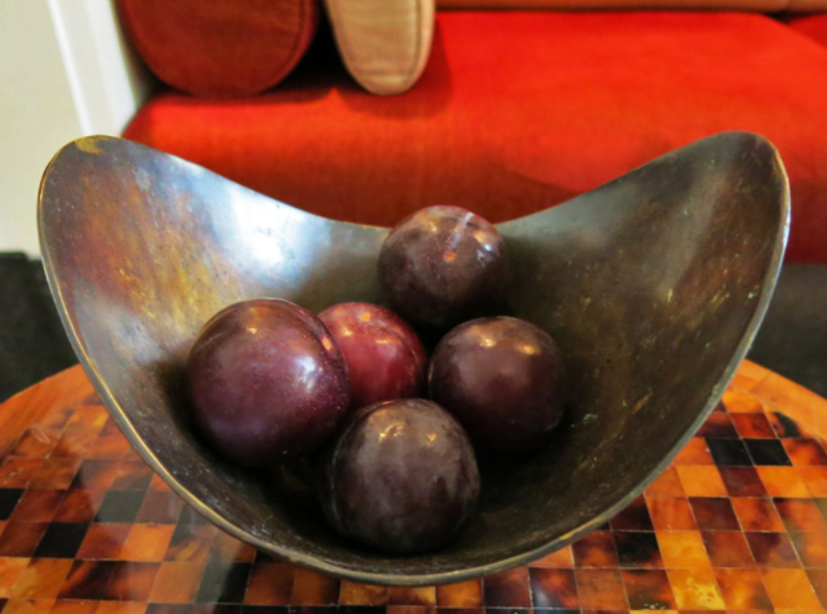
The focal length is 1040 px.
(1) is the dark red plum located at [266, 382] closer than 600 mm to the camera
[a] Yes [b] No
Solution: [a]
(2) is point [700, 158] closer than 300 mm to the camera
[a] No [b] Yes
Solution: [a]
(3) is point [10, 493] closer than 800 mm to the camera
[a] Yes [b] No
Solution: [a]
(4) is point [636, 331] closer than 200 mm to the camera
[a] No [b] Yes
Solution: [a]
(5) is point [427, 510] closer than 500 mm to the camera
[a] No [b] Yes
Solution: [b]
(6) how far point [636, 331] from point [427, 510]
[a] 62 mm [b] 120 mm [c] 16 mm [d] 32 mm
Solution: [b]
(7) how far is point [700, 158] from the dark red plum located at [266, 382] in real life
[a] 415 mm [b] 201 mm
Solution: [b]
